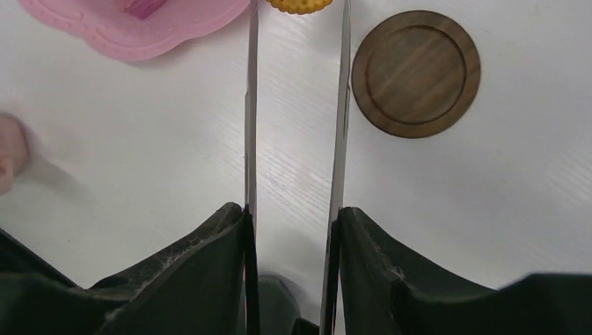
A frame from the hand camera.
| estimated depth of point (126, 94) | 12.8 inches. |
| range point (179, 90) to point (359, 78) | 5.8 inches. |
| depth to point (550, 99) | 10.2 inches. |
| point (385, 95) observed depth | 10.9 inches. |
